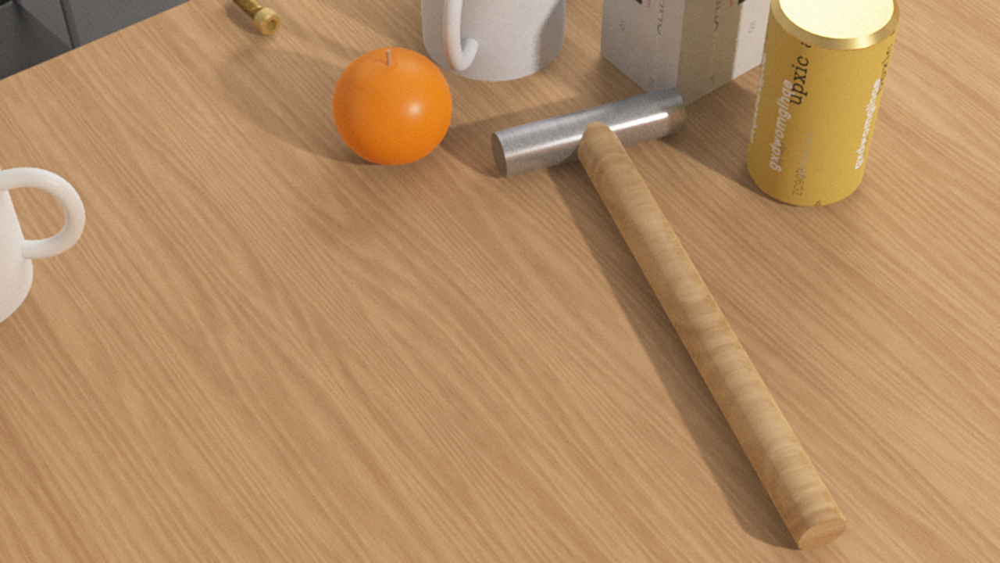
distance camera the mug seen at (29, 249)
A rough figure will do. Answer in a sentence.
The camera depth at the mug seen at (29, 249) is 85 centimetres.
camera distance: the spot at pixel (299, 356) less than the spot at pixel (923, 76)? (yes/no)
yes
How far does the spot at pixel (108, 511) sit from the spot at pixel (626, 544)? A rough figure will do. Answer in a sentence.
The spot at pixel (626, 544) and the spot at pixel (108, 511) are 25 centimetres apart.
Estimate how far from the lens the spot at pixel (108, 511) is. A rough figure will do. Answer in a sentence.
Seen from the camera, the spot at pixel (108, 511) lies at a depth of 77 centimetres.
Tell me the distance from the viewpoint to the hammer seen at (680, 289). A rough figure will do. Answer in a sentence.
In this image, the depth of the hammer seen at (680, 289) is roughly 83 centimetres.
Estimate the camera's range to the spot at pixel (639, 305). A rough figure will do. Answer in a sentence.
In this image, the depth of the spot at pixel (639, 305) is roughly 86 centimetres.
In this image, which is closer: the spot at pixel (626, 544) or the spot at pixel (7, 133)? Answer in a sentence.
Of the spot at pixel (626, 544) and the spot at pixel (7, 133), nearest the camera position is the spot at pixel (626, 544).
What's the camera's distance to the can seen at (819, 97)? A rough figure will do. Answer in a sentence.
The can seen at (819, 97) is at a depth of 84 centimetres.
